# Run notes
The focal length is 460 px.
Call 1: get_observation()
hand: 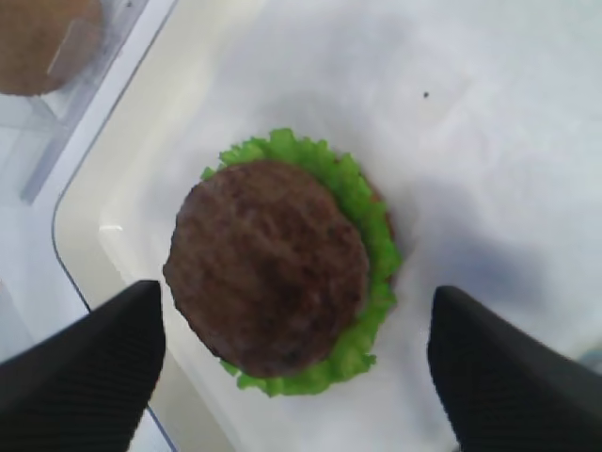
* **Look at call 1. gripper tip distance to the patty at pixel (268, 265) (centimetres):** 5.5
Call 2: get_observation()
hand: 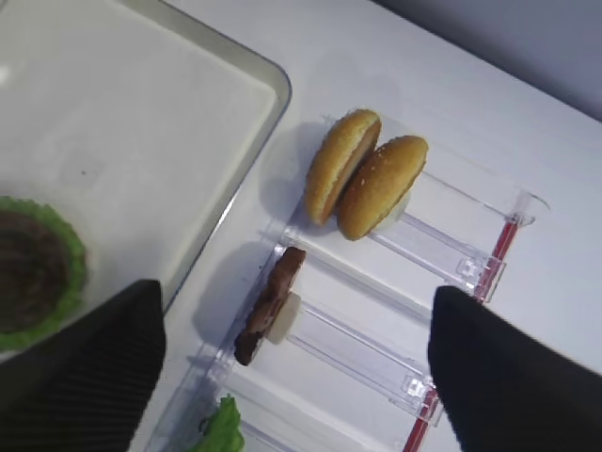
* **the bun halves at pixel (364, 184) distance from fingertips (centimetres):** 20.7
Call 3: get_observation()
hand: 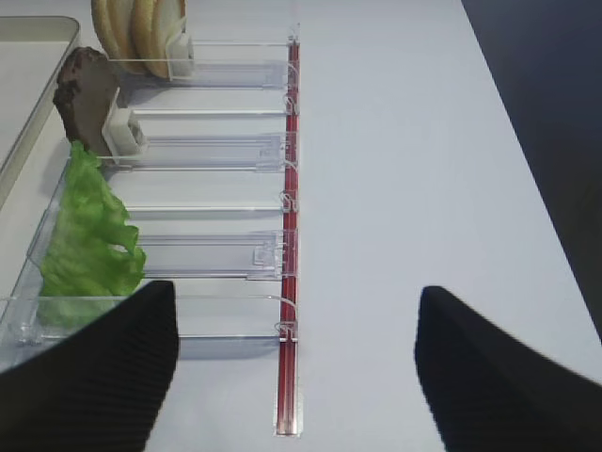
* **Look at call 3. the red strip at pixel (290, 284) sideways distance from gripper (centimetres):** 0.8 left
